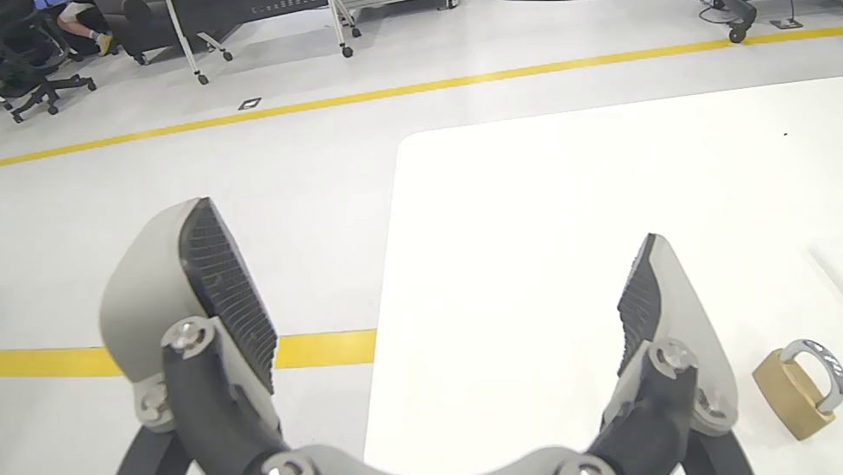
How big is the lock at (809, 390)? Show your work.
Physical size ~ 4.5 cm
Edge pixels: (780, 349), (830, 421)
Size in the image = sqrt((830 - 780)**2 + (421 - 349)**2) = 88 px
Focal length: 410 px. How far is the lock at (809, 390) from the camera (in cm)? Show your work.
Distance = focal length * physical size / size in the image = 410 * 4.5 / 88 = 21.0 cm
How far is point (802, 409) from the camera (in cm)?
22.0
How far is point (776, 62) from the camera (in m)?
1.71
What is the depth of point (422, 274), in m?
0.36
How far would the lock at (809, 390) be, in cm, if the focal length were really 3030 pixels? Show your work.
Distance = focal length * physical size / size in the image = 3030 * 4.5 / 88 = 154.9 cm
